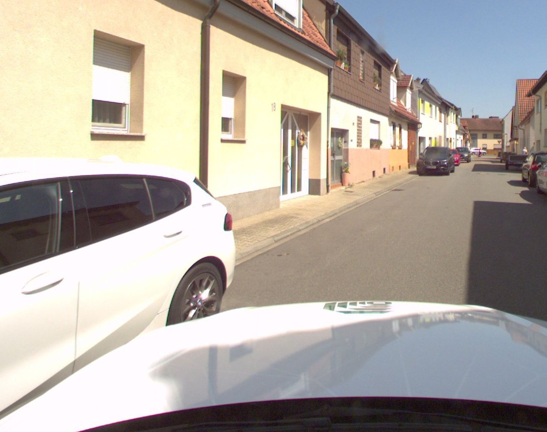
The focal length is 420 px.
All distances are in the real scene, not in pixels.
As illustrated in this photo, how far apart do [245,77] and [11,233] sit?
6.34 metres

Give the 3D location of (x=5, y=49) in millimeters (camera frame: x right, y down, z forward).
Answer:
(-2702, -1715, 4674)

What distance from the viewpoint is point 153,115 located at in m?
6.57

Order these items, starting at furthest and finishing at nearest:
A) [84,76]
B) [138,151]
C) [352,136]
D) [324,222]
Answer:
[352,136], [324,222], [138,151], [84,76]

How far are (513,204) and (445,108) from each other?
36.6 meters

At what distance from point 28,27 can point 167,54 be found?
2103 millimetres

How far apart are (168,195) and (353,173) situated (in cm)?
1303

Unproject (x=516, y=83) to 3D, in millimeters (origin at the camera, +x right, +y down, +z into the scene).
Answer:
(28479, -14979, 43232)

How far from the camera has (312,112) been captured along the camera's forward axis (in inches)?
480

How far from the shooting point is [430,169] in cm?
2170

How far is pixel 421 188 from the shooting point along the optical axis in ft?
49.5

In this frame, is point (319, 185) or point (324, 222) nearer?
point (324, 222)

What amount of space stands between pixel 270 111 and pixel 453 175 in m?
15.3

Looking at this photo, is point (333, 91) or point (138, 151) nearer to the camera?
point (138, 151)

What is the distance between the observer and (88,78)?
18.1 ft

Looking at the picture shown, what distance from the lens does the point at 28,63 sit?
16.1 feet

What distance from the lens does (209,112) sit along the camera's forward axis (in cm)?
753

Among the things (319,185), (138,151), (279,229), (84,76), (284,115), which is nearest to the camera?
(84,76)

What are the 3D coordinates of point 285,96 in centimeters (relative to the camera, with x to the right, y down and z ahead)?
(32, -291, 1021)

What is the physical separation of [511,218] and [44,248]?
845 centimetres

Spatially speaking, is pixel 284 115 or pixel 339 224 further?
pixel 284 115

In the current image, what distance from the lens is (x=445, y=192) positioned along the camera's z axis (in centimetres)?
1330

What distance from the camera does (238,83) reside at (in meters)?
8.73
